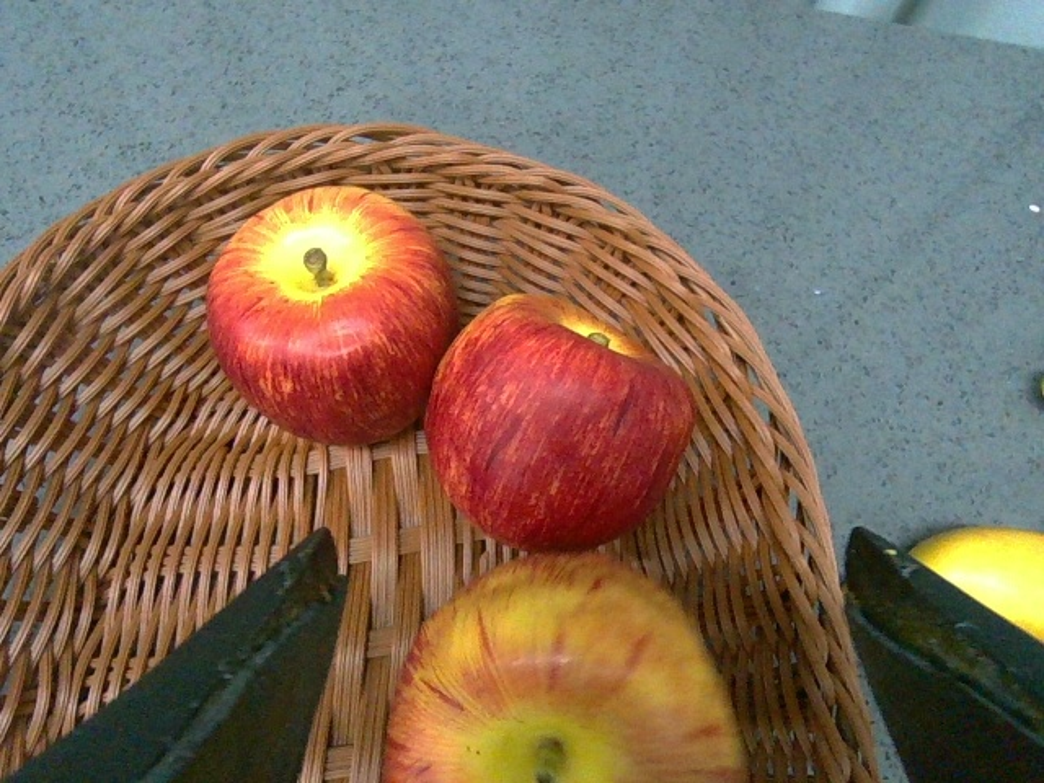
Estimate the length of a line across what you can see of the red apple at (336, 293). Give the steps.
Actual size ≈ 7.1 cm
Edges: (282, 424), (378, 194)
Size in the image = √((378 - 282)² + (424 - 194)²) = 249 px
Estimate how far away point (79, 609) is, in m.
0.193
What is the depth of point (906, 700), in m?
0.085
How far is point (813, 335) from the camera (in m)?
0.276
